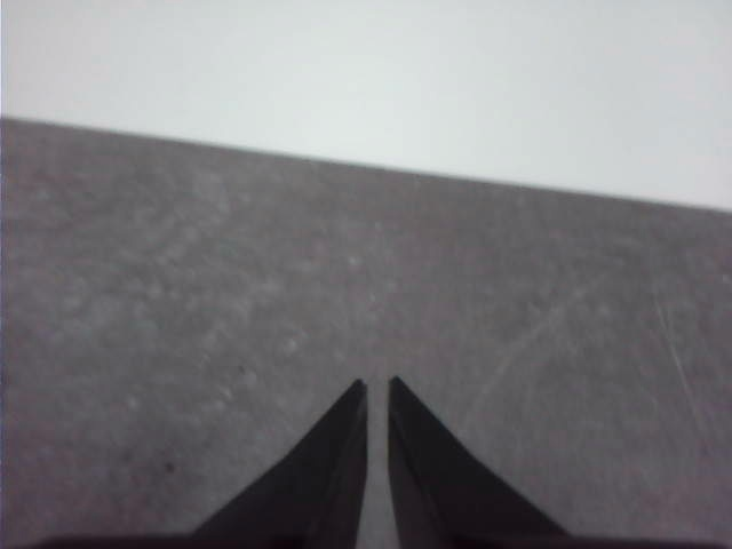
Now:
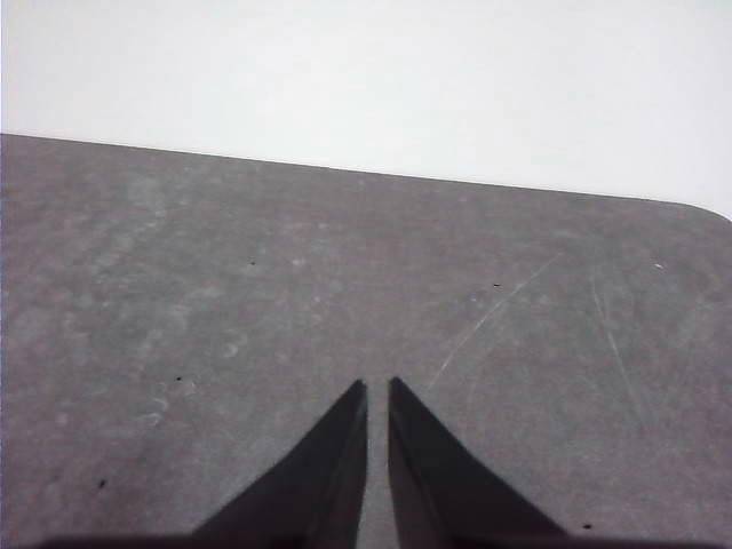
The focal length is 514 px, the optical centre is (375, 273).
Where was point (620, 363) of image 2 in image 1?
[684, 379]
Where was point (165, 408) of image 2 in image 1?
[228, 398]
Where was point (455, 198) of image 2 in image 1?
[512, 201]
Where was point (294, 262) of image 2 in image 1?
[351, 261]
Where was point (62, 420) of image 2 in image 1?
[133, 404]
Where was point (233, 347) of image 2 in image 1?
[292, 342]
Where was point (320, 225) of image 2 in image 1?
[376, 225]
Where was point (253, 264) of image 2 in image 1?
[310, 261]
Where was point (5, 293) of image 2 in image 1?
[81, 280]
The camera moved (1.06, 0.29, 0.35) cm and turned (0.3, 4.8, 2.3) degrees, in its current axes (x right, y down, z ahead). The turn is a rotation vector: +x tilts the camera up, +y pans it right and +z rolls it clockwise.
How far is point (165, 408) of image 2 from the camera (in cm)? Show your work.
Match in image 1: (228, 398)
Lens distortion: small
With the camera's turn undone = (228, 398) rotated by (-0.3, -4.8, -2.3) degrees = (185, 411)
Disparity in x = 185 − 165 = 20 px
Pixels from centre = 185 − 375 = -190 px
Depth = (focal length × move right − pixels from centre × move ahead) / disparity = (514 × 1.06 − (-190) × 0.35) / 20 = (544.84 − (-66.5)) / 20 = 611.34 / 20 = 30.6 cm
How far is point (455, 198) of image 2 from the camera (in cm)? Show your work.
Match in image 1: (512, 201)
Lens distortion: small
With the camera's turn undone = (512, 201) rotated by (-0.3, -4.8, -2.3) degrees = (464, 201)
Disparity in x = 464 − 455 = 9 px, too small to triangulate
Depth by eye ≈ 68.2 cm
